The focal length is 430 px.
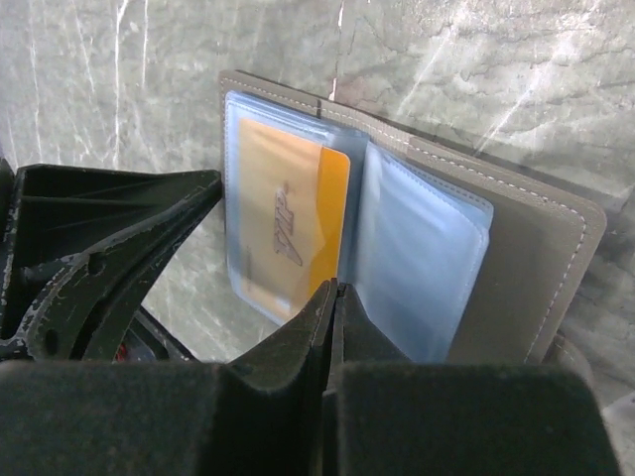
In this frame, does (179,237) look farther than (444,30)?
Yes

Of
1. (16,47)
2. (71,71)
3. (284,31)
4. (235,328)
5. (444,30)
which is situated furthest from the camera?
(16,47)

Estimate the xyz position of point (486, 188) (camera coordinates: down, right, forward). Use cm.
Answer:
(-1.4, 5.0, 12.2)

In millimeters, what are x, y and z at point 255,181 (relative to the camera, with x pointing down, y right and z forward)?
(-22, -24, 175)

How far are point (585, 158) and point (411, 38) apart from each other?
0.200ft

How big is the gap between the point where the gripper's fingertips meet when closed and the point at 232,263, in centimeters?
7.4

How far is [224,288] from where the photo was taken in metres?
0.258

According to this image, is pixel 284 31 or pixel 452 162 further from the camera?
pixel 284 31

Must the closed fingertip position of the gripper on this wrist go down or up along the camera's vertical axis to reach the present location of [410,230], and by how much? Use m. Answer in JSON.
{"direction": "up", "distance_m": 0.020}

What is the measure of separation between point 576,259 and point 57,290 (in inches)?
6.03

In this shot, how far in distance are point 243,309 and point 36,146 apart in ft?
1.054

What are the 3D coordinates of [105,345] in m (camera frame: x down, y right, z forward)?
(0.040, -0.078, 0.165)

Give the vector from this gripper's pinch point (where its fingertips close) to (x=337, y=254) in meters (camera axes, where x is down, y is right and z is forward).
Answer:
(-0.012, 0.001, 0.008)

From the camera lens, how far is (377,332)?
0.313 ft

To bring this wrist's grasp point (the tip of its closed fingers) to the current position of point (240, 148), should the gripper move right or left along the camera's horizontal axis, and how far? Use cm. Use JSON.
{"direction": "left", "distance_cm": 3.7}

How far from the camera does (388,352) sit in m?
0.084

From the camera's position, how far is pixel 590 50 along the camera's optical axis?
9.5 cm

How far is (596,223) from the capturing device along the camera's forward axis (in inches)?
4.08

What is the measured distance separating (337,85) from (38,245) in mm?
125

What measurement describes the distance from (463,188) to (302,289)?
8.0 cm

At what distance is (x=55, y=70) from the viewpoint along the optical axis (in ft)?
1.100

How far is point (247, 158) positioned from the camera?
17.3 centimetres

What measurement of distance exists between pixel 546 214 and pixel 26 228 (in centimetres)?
17.5

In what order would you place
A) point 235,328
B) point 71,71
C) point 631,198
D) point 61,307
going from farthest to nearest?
point 71,71
point 235,328
point 61,307
point 631,198

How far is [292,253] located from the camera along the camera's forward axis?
0.571ft

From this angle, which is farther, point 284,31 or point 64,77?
point 64,77

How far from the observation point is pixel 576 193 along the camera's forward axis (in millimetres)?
107
